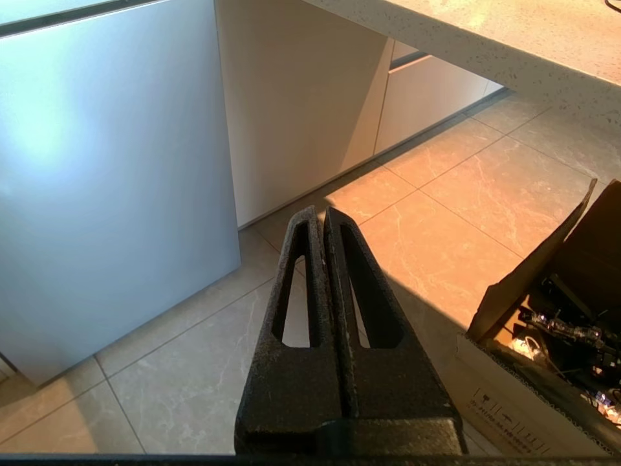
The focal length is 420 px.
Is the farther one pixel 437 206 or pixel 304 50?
pixel 437 206

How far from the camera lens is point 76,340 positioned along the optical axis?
959mm

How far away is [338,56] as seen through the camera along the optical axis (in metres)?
1.110

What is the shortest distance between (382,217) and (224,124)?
2.343 feet

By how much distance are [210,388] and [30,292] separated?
1.509 ft

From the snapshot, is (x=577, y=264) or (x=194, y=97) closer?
(x=194, y=97)

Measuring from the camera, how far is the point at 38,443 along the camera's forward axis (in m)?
0.908

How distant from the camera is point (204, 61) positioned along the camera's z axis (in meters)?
0.775

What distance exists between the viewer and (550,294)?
3.773ft

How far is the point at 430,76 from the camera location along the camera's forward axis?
4.816ft

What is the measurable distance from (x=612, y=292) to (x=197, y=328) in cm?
108.5

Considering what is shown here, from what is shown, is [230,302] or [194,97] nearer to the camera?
[194,97]

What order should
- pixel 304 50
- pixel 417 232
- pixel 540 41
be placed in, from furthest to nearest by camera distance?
pixel 417 232 > pixel 304 50 > pixel 540 41

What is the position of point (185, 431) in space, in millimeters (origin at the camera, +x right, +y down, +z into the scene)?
(-288, 455, 945)

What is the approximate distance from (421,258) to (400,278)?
0.368 feet

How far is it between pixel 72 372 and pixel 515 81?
1119 millimetres

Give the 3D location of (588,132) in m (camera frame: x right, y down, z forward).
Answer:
(1.155, -0.420, 1.813)

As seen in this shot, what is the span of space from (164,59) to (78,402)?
816mm

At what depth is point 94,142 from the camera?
71.7 cm

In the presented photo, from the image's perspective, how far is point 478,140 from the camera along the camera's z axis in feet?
5.751

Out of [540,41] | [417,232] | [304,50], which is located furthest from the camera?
[417,232]

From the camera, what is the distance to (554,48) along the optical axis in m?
0.436

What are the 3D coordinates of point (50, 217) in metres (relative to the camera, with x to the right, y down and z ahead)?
(-0.480, -0.028, 0.741)
